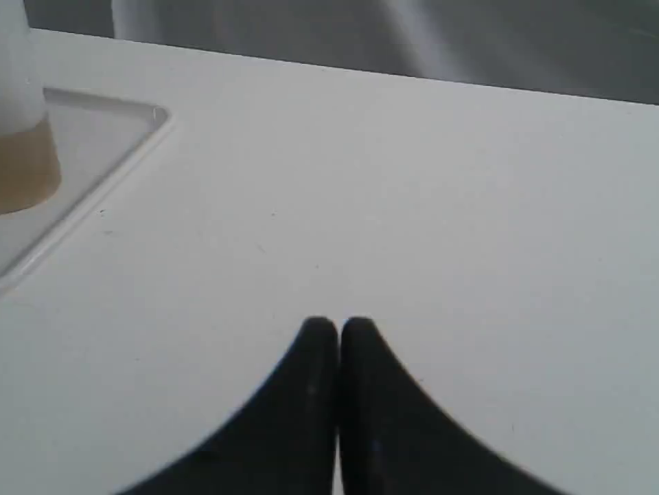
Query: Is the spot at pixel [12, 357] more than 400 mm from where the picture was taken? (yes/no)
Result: No.
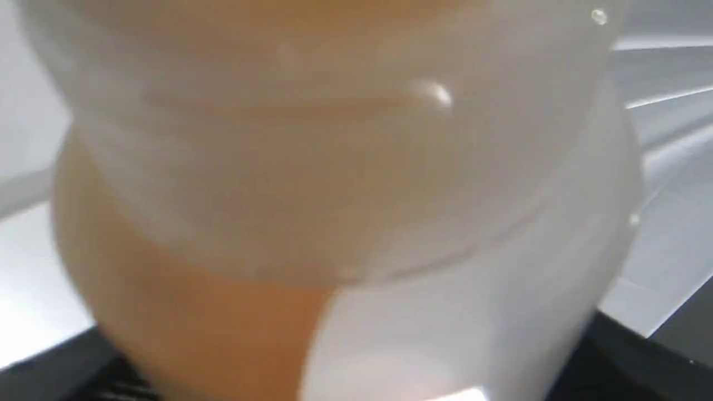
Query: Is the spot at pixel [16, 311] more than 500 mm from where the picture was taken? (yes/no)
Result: No.
